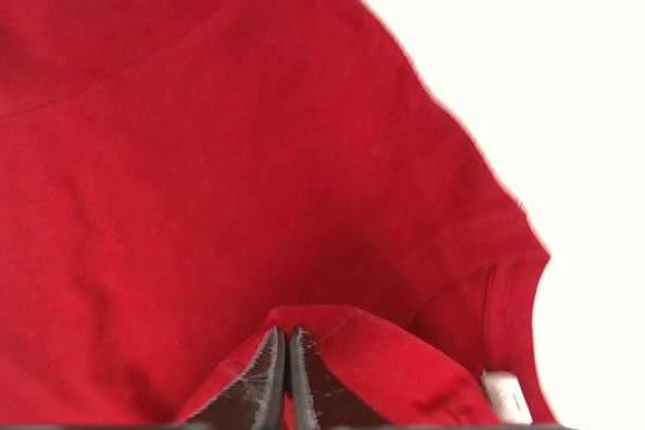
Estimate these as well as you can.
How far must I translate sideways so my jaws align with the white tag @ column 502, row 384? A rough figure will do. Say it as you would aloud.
right by eleven centimetres

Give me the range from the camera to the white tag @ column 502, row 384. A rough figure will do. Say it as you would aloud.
twenty-four centimetres

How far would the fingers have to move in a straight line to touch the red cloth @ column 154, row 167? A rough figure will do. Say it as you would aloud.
fourteen centimetres

